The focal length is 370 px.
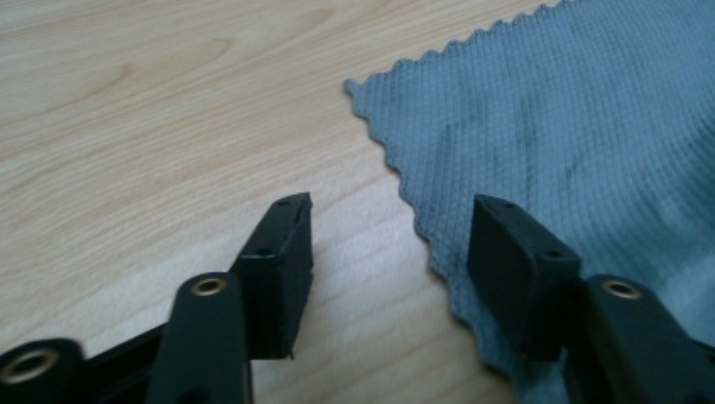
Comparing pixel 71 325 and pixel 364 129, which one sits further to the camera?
pixel 364 129

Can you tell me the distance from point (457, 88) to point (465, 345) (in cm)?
9.9

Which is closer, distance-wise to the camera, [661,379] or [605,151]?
[661,379]

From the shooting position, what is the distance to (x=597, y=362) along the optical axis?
61 mm

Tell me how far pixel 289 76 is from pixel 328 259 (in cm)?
8.3

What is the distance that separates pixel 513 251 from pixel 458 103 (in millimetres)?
84

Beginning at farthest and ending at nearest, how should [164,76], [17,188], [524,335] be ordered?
[164,76] → [17,188] → [524,335]

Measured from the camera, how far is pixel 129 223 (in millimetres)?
115

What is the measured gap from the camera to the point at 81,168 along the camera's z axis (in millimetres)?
126

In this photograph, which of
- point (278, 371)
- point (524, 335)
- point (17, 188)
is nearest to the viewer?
point (524, 335)

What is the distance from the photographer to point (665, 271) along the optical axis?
0.312 ft

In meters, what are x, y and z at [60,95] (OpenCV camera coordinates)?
(-0.118, -0.042, 0.144)

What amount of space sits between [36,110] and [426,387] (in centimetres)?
17.0

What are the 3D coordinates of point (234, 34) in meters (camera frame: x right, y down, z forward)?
(-0.056, -0.076, 0.165)

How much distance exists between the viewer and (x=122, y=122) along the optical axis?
0.137m

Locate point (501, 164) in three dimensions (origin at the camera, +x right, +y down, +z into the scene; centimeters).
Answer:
(5.0, -1.3, 12.9)

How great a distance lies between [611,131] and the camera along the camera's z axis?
0.450 feet

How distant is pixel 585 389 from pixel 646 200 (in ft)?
0.296

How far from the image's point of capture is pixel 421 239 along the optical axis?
11.4 cm

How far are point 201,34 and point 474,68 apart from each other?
12.2 cm

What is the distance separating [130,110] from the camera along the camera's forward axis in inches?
5.53

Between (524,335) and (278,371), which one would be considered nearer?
(524,335)

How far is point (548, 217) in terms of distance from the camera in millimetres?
102
